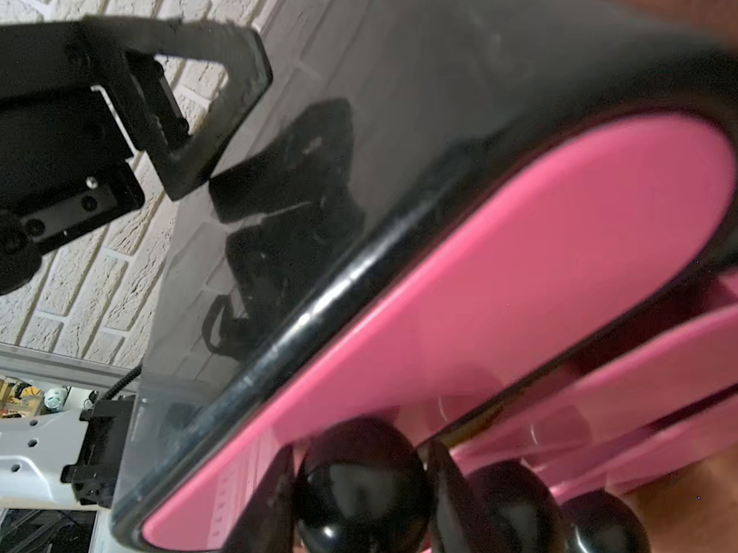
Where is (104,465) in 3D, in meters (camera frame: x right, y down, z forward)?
(-0.252, 0.167, 0.372)

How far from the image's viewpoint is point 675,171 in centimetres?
5.6

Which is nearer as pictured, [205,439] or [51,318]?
[205,439]

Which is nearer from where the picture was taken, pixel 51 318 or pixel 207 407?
pixel 207 407

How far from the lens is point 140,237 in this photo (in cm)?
55.7

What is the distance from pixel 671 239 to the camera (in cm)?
6.6

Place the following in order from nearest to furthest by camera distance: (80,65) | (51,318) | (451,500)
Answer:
1. (451,500)
2. (80,65)
3. (51,318)

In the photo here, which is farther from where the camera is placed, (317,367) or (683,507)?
(683,507)

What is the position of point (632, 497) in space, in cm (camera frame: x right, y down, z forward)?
(11.3, 8.8, 17.3)

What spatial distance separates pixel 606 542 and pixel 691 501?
1.71 inches

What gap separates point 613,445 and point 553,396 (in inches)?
2.09

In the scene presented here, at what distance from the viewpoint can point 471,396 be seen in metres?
0.10

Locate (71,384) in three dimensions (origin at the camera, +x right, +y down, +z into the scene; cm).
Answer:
(-49.4, 16.6, 63.9)

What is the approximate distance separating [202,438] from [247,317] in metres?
0.03

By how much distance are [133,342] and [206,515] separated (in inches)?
25.92

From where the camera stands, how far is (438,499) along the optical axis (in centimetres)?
8.0

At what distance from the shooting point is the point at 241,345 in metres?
0.09

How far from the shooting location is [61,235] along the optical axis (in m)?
0.15

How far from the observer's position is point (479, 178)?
0.178 ft

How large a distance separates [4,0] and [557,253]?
579mm

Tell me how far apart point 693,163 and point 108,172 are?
0.613 ft

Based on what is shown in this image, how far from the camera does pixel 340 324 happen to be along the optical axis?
73mm

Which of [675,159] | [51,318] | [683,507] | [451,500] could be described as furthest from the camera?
[51,318]
